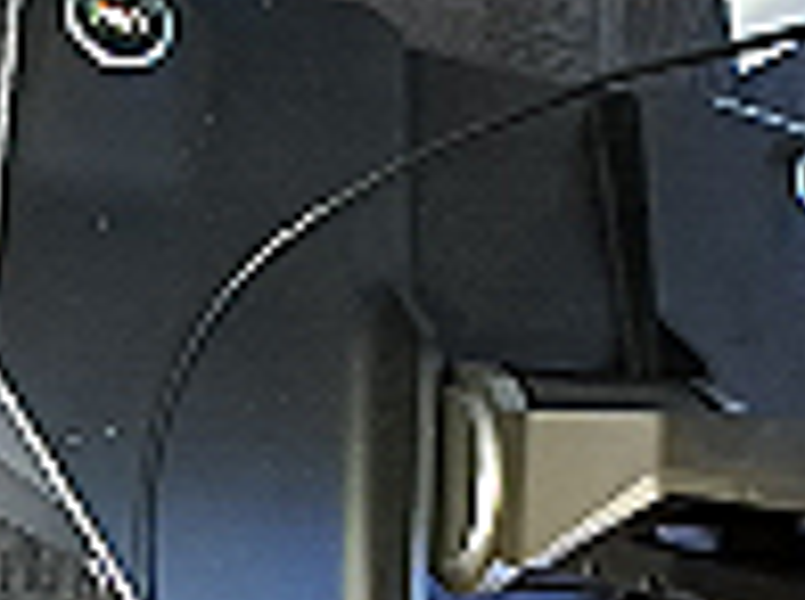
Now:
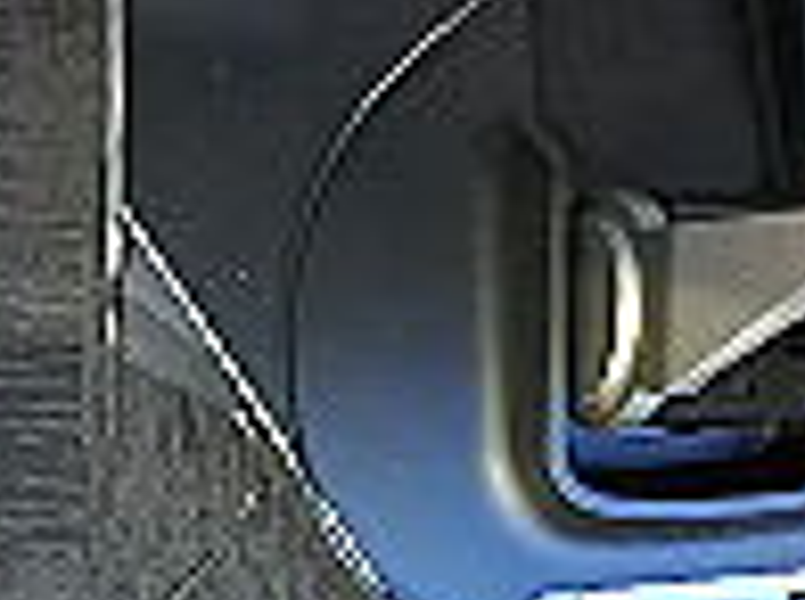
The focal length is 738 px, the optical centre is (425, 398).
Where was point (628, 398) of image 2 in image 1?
[488, 567]
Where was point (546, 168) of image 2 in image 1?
[415, 339]
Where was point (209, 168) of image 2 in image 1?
[80, 319]
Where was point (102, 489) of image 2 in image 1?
out of view
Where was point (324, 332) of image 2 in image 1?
[188, 489]
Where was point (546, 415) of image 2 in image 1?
[408, 577]
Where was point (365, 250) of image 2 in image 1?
[237, 407]
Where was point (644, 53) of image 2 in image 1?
[511, 233]
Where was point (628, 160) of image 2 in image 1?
[495, 328]
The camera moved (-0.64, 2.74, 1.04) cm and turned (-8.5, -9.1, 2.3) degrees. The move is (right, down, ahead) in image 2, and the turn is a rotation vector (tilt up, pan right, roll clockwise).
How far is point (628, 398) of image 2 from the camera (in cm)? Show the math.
In image 1: (488, 567)
Lens distortion: small
Without the rotation = (488, 567) rotated by (8.5, 9.1, -2.3) degrees = (611, 453)
Parallax in y = 453 - 398 = 55 px
Pixels from centre = 453 - 398 = 55 px
Depth = (focal length · move down - pixels from centre · move ahead) / parallax = (738 · 2.74 - 55 · 1.04) / 55 = (2022.12 - 57.2) / 55 = 1964.92 / 55 = 35.7 cm
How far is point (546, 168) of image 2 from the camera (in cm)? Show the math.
In image 1: (415, 339)
Lens distortion: small
Without the rotation = (415, 339) rotated by (8.5, 9.1, -2.3) degrees = (530, 223)
Parallax in y = 223 - 168 = 55 px
Pixels from centre = 223 - 398 = -175 px
Depth = (focal length · move down - pixels from centre · move ahead) / parallax = (738 · 2.74 - (-175) · 1.04) / 55 = (2022.12 - (-182)) / 55 = 2204.12 / 55 = 40.1 cm
